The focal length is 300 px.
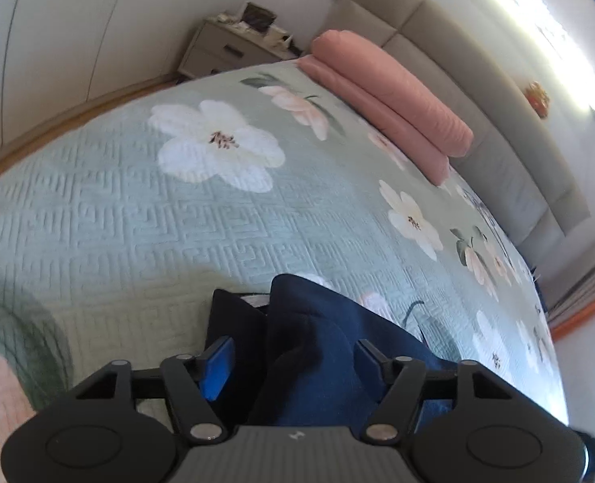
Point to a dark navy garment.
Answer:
(317, 348)

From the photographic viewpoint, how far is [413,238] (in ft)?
1.68

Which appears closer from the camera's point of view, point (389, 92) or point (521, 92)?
point (389, 92)

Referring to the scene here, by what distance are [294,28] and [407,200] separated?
134.4 cm

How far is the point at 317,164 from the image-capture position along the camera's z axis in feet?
1.50

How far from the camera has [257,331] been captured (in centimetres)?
19.0

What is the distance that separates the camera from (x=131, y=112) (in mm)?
292

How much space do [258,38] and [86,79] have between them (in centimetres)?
81.1

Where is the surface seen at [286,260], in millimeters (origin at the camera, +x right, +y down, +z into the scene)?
(-10, 18, 289)

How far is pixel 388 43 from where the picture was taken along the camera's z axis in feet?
3.73

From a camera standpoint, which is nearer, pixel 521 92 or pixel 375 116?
pixel 375 116

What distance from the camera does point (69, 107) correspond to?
2.842ft

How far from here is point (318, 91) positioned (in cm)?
75.3

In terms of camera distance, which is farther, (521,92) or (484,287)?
(521,92)

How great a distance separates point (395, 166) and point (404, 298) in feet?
1.45

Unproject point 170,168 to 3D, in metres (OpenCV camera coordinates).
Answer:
(-0.125, -0.075, 0.273)

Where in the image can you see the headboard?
(498,139)

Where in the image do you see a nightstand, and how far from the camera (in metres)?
(225, 47), 1.186 metres

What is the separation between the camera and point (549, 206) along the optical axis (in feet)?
4.33

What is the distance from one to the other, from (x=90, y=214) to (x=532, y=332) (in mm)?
1219

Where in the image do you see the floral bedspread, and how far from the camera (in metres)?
(136, 236), 0.210 metres
